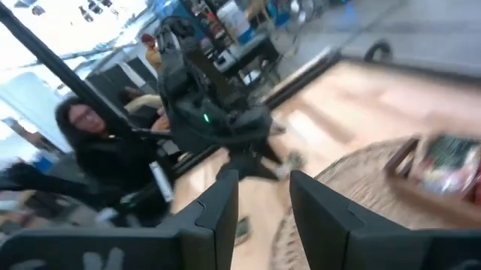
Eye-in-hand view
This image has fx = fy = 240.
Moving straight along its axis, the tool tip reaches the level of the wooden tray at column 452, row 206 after five inches.
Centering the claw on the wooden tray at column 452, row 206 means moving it nine inches right and four inches down.
